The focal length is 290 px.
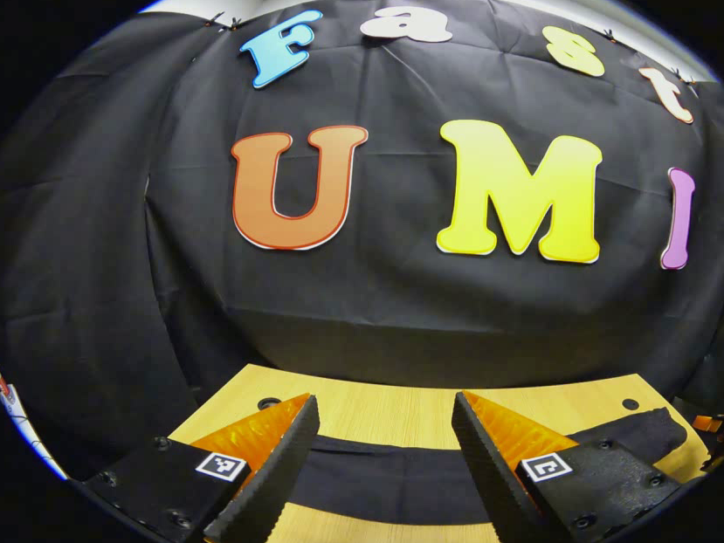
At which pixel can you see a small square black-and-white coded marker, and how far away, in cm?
(222,466), 5.9 cm

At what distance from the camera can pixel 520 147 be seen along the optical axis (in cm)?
38.7

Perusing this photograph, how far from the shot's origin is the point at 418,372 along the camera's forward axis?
21.31 inches

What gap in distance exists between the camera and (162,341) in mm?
575

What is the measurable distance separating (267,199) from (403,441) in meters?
0.571

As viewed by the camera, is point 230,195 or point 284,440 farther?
point 230,195

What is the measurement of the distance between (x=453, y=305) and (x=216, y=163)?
62.4 centimetres

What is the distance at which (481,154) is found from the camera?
403mm

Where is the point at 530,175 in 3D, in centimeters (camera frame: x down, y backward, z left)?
(-19.4, -39.1, -28.2)

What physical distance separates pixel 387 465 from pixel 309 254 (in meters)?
0.433

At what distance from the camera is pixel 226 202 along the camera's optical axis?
21.89 inches

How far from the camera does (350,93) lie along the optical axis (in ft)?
1.482

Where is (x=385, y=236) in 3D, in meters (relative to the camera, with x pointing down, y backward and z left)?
(-0.069, -0.474, -0.040)

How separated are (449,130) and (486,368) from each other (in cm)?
53.4

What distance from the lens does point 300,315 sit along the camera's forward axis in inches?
21.39

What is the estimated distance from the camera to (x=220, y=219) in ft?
1.831

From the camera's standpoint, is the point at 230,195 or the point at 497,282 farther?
the point at 230,195

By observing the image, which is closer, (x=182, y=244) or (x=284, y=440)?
(x=284, y=440)
